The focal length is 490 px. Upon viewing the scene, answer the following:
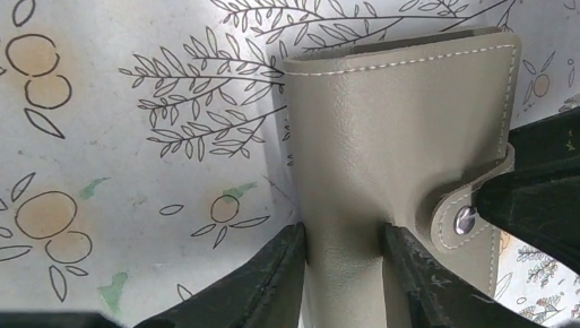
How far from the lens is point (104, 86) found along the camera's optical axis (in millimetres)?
120

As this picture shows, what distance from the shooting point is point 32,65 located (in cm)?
11.3

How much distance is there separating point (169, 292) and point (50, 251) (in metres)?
0.032

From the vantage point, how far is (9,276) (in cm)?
12.3

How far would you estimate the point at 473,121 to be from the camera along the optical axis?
0.141 m

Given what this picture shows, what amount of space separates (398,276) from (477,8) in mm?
106

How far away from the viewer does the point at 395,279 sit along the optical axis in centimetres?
10.5

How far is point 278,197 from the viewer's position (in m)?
0.147

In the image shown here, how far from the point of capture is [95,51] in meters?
0.117

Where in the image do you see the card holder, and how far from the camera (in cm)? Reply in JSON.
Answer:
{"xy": [397, 136], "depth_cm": 13.4}

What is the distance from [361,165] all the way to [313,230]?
24 mm

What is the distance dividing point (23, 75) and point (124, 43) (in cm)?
2.2

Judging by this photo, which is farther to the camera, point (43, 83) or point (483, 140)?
point (483, 140)

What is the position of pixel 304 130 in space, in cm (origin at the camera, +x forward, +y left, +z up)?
(13.1, -0.4, 0.9)

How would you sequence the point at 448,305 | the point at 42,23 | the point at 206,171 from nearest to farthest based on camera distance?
the point at 448,305 < the point at 42,23 < the point at 206,171

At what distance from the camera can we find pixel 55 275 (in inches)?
5.00

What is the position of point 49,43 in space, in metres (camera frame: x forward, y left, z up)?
(0.113, 0.052, 0.026)

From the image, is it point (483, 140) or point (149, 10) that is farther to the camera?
point (483, 140)
